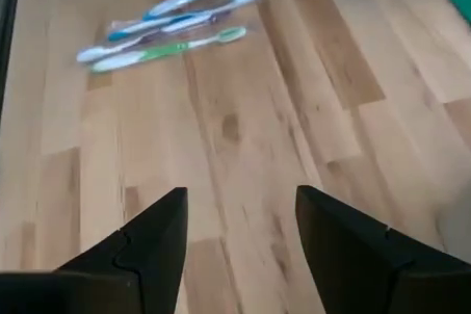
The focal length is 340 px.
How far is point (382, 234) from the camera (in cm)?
7.1
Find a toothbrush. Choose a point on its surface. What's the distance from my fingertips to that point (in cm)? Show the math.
Where the fingertips would meet: pixel (247, 197), depth ≈ 10.9 cm
Toothbrush: pixel (231, 34), depth ≈ 38.8 cm
Ahead = object depth - fingertip depth = 38.8 - 10.9 = 27.9 cm
Right of the fingertips ≈ 0.8 cm
Down from the fingertips ≈ -14.0 cm
Distance = √(ahead² + right² + down²) = √(27.9² + 0.8² + (-14.0)²) = 31.2 cm
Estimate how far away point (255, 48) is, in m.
0.376
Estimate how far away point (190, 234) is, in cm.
29.1
